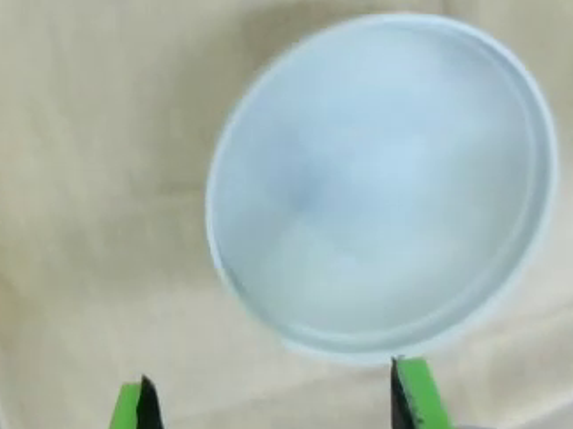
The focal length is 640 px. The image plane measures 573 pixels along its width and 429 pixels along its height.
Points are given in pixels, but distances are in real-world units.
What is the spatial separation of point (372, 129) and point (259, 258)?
6.1cm

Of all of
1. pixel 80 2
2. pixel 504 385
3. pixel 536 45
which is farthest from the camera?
pixel 504 385

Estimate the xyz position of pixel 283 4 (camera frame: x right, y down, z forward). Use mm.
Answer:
(0, -74, 218)

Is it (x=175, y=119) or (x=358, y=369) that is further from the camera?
(x=358, y=369)

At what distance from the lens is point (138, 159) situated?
8.81 inches

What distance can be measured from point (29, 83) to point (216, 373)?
0.145 metres

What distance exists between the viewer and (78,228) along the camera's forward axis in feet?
0.744

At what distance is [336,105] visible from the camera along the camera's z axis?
0.221 meters

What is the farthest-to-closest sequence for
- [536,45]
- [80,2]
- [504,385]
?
[504,385] → [536,45] → [80,2]

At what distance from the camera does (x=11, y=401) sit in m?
0.244

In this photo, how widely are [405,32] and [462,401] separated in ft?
0.661

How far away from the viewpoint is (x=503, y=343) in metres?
0.322

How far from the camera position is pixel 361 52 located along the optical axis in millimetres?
216

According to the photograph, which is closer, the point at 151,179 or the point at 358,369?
the point at 151,179

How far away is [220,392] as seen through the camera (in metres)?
0.277

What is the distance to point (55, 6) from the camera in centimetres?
19.3

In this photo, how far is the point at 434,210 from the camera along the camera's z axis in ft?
0.803

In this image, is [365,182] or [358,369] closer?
[365,182]

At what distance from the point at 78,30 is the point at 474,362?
247mm

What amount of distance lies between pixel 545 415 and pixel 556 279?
0.106 metres

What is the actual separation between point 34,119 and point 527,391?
295 millimetres

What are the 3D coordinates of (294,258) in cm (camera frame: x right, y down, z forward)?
(0.3, 1.6, 23.4)

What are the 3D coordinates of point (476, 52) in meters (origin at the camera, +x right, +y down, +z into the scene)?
(0.070, -0.058, 0.221)
